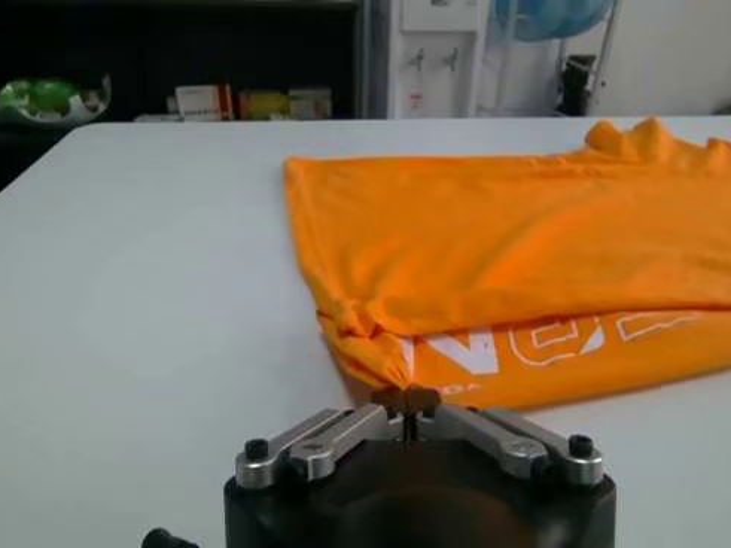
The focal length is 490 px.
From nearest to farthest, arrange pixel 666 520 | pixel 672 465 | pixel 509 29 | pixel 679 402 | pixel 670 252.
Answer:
pixel 666 520 < pixel 672 465 < pixel 679 402 < pixel 670 252 < pixel 509 29

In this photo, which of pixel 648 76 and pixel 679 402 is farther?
pixel 648 76

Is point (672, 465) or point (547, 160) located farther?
point (547, 160)

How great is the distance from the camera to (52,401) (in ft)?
0.779

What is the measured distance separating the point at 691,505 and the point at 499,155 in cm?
38.1

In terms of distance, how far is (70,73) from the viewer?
1648 mm

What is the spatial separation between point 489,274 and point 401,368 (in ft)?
0.364

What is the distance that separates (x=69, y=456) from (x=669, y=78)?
242.0 cm

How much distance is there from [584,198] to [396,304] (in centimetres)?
23.5

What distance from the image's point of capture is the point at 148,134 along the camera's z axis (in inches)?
21.86

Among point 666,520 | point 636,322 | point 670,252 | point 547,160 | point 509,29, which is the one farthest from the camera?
point 509,29

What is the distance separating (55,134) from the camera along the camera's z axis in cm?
151.1

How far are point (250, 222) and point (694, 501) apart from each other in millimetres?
328

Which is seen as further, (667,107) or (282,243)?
(667,107)

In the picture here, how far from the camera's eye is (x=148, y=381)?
24.9cm

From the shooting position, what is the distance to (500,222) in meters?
0.389

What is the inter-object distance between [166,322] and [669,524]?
0.266 metres

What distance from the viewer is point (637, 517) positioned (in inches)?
7.42

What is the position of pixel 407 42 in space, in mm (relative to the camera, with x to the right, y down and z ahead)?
(121, -668, 1411)

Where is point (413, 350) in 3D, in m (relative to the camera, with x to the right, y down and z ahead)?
(0.026, 0.041, 0.263)

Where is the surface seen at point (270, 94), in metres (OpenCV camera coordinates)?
(-0.330, -0.622, 1.710)

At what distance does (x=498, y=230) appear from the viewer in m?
0.377

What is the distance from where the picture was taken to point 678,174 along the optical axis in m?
0.474
